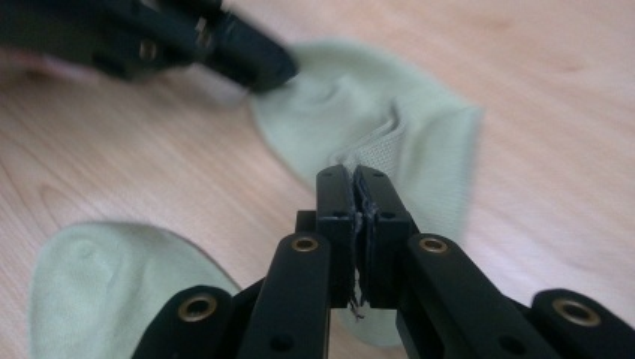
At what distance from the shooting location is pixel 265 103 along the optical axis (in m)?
0.163

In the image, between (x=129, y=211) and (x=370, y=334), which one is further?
(x=129, y=211)

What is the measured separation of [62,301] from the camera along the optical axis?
13.2cm

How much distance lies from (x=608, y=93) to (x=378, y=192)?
0.162m

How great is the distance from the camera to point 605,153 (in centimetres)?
15.6

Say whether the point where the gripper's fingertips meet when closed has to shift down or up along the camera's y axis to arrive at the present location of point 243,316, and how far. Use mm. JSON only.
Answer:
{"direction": "down", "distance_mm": 19}

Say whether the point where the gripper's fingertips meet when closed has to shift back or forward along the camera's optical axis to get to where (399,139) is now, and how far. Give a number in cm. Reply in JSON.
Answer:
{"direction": "forward", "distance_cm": 3.5}

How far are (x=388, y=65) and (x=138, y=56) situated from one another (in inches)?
4.37

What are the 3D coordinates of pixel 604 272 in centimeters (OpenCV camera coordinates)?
(12.3, 4.0, 13.8)

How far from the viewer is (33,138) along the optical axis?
0.158m

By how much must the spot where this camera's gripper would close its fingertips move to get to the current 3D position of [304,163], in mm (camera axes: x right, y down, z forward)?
(-15, -14, 40)

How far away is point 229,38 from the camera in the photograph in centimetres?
13.0

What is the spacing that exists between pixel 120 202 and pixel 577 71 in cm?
23.8

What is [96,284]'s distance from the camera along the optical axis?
0.438ft

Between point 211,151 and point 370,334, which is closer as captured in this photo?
point 370,334

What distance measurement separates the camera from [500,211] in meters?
0.146

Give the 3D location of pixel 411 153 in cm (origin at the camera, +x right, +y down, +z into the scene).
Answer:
(4.2, -1.2, 14.7)

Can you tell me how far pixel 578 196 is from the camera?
149 mm

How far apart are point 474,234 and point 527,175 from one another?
41 millimetres

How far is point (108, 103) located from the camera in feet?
0.537

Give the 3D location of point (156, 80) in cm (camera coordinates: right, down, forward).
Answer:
(-8.3, -5.2, 16.8)

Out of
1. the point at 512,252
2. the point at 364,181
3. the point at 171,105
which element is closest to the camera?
the point at 364,181

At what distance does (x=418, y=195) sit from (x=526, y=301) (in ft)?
0.207

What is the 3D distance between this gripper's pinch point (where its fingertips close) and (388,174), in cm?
3.6

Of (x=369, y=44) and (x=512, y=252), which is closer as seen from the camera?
(x=512, y=252)

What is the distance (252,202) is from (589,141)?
0.166 meters

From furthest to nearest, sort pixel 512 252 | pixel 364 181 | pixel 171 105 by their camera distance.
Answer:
1. pixel 171 105
2. pixel 512 252
3. pixel 364 181
